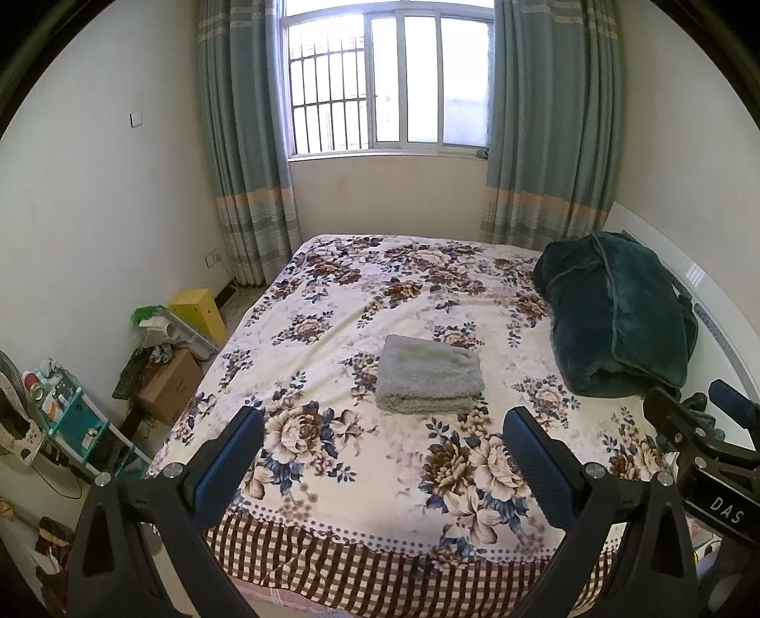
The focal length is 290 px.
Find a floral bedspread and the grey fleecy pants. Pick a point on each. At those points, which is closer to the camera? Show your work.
Floral bedspread: pixel (361, 295), depth ≈ 123.6 cm
Grey fleecy pants: pixel (428, 376), depth ≈ 81.7 cm
Comparison: 81.7 < 123.6
Answer: grey fleecy pants
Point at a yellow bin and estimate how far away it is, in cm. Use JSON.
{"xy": [197, 314], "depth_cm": 151.9}
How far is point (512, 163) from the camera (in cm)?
140.5
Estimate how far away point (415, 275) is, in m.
1.350
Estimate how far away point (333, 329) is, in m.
1.073
